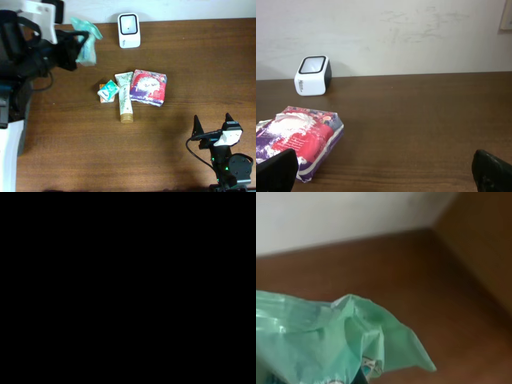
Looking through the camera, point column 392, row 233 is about 99.5 cm away.
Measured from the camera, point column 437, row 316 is 84.8 cm away.
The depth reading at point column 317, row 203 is 65.4 cm.
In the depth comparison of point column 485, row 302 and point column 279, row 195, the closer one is point column 279, row 195.
